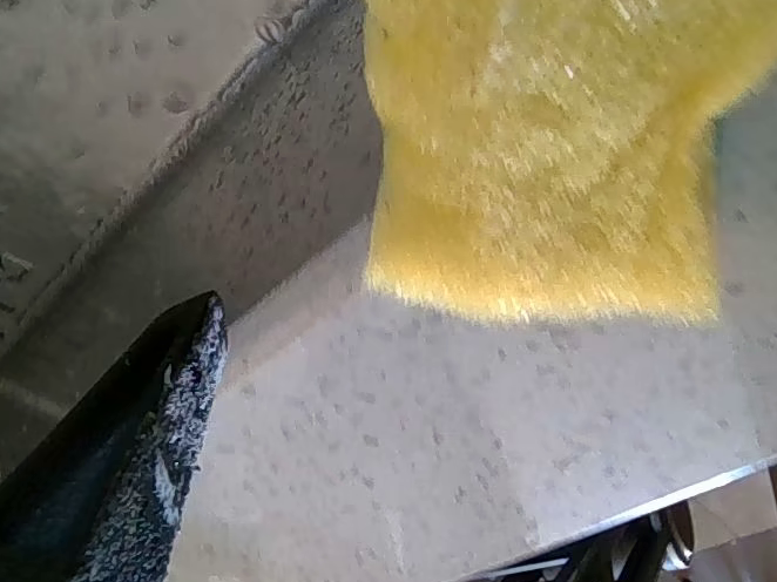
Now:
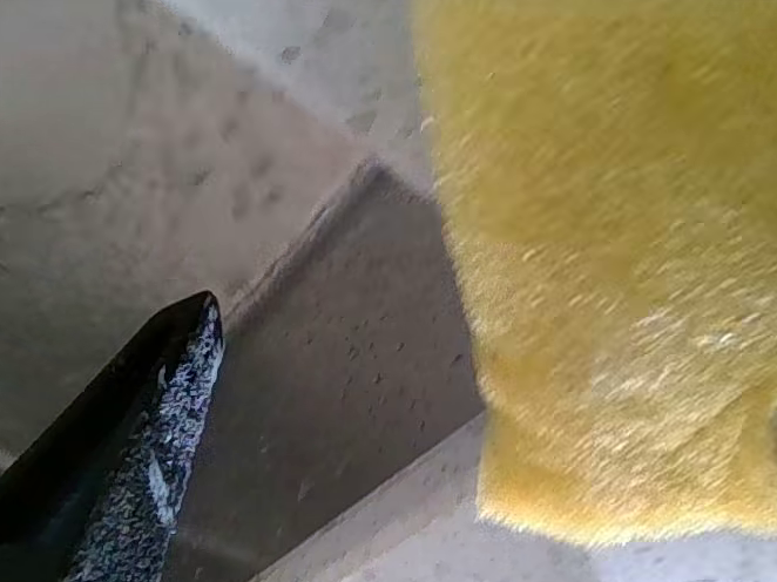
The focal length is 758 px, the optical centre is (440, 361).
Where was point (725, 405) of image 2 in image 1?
[646, 122]
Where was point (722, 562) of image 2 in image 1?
[629, 390]
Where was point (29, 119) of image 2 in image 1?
out of view
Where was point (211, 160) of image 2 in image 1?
out of view
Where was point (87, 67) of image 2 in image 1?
out of view
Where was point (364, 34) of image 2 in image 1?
out of view
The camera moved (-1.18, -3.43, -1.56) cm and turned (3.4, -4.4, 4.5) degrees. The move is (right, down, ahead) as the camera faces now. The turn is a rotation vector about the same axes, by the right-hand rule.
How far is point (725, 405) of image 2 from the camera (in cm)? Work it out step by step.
Match in image 1: (646, 122)
Lens distortion: small
With the camera's turn undone = (646, 122) rotated by (-3.4, 4.4, -4.5) degrees = (688, 148)
Disparity in y = 148 − 405 = -257 px
Pixels from centre = 148 − 361 = -213 px
Depth = (focal length × move down − pixels from centre × move ahead) / disparity = (758 × (-3.43) − (-213) × (-1.56)) / (-257) = (-2599.94 − 332.28) / (-257) = -2932.22 / (-257) = 11.4 cm
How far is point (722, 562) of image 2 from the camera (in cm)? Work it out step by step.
Match in image 1: (629, 390)
Lens distortion: small
With the camera's turn undone = (629, 390) rotated by (-3.4, 4.4, -4.5) degrees = (696, 419)
Disparity in y = 419 − 562 = -143 px
Pixels from centre = 419 − 361 = 58 px
Depth = (focal length × move down − pixels from centre × move ahead) / disparity = (758 × (-3.43) − 58 × (-1.56)) / (-143) = (-2599.94 − (-90.48)) / (-143) = -2509.46 / (-143) = 17.5 cm
